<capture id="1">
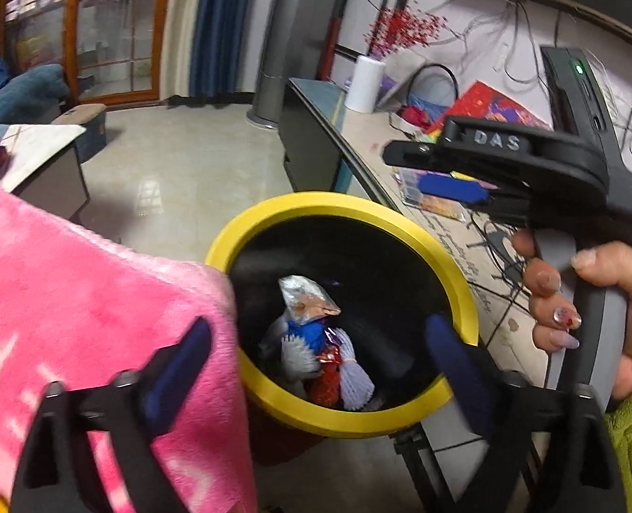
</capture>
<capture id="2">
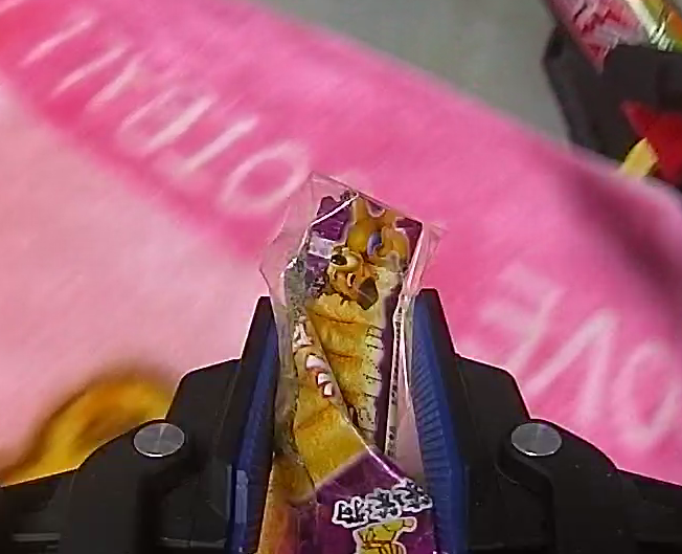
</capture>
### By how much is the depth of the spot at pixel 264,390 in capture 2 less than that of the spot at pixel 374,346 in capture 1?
12.9 in

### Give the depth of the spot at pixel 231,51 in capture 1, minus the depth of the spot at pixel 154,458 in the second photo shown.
55.3 in

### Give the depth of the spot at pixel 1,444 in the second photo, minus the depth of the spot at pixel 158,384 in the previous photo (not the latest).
4.2 in

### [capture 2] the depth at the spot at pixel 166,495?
3.0 in

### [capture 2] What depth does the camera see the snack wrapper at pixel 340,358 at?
4.3 in

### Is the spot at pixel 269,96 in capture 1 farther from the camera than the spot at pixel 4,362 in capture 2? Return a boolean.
true

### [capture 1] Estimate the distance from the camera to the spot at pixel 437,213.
21.1 in

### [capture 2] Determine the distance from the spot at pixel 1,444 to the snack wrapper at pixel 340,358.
5.2 in

